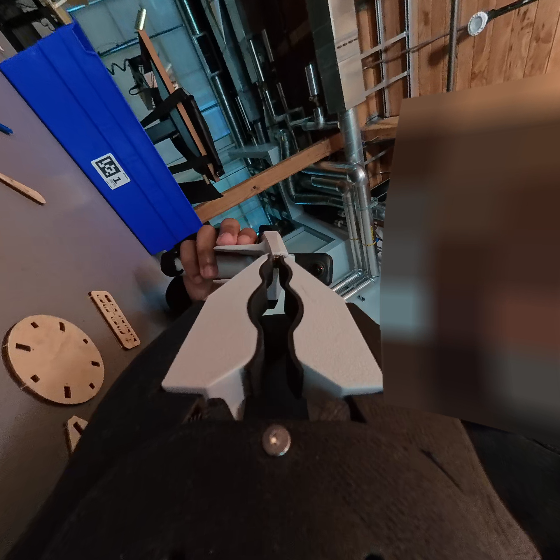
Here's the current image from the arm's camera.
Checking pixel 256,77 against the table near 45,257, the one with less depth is the table near 45,257.
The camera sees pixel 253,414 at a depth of 1 foot.
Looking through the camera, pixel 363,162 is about 9 feet away.
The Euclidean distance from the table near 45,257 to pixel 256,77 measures 17 feet.
